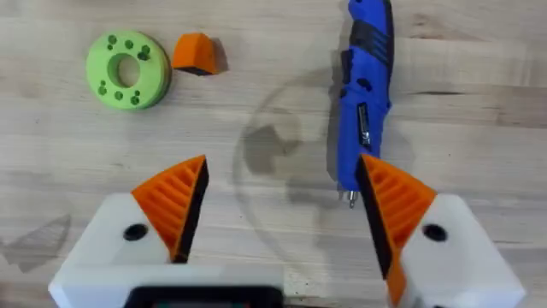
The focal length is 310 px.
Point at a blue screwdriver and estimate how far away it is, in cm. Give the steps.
Location: (367, 59)
Edge pixels: (339, 102), (390, 104)
Size in the image = sqrt((390 - 339)**2 + (104 - 102)**2) = 51 px
True size ~ 5.4 cm
Distance from the camera = focal length * true size / size in the image = 310 * 5.4 / 51 = 32.8 cm
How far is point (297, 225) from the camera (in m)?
0.39
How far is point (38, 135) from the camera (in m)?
0.38
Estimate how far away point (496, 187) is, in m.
0.37
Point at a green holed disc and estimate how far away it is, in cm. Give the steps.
Location: (120, 44)
Edge pixels: (86, 70), (170, 70)
Size in the image = 170 - 86 = 84 px
True size ~ 9.2 cm
Distance from the camera = focal length * true size / size in the image = 310 * 9.2 / 84 = 34.0 cm
